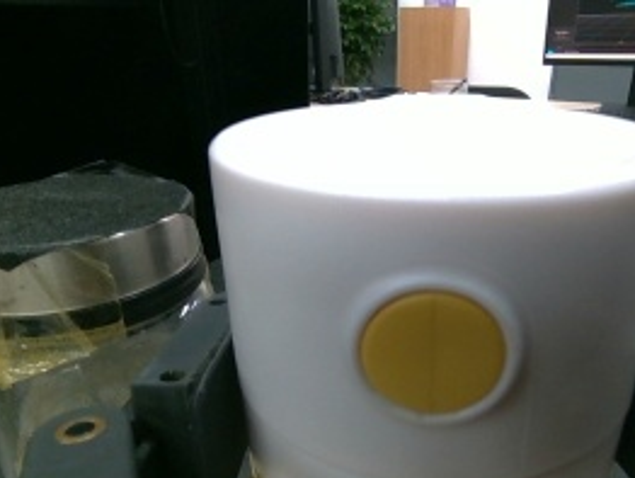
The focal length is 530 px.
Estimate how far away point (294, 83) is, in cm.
128.8
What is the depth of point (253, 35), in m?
1.285
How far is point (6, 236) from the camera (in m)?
0.102
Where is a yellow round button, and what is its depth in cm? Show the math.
Position in the image: (435, 348)
Opposite edges: (362, 353), (505, 353)
Apparent size = 505 − 362 = 143 px
Actual size ≈ 1.5 cm
Distance from the camera = focal length × actual size / apparent size = 530 × 1.5 / 143 = 5.6 cm
